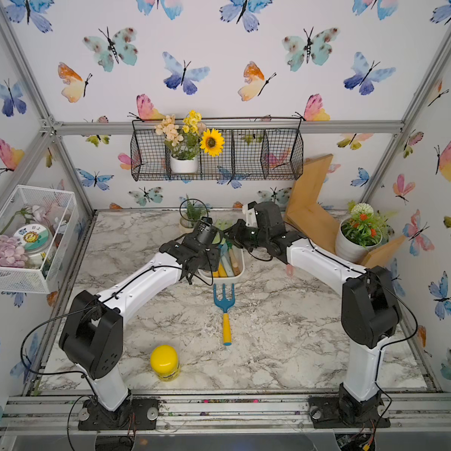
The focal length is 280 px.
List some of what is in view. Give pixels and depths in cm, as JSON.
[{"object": "white pot with flowers", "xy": [183, 141], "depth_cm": 87.5}, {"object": "wooden zigzag shelf", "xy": [319, 224], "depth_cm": 108.9}, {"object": "white pot red flowers", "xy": [364, 230], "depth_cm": 84.1}]
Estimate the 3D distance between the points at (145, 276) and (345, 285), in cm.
37.2
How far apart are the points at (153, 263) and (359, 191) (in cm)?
97.4
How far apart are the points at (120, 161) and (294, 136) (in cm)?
64.0
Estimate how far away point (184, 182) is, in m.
1.171
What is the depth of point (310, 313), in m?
0.944
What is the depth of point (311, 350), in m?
0.865
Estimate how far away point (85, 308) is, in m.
0.463
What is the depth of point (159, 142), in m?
0.879
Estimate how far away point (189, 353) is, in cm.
85.9
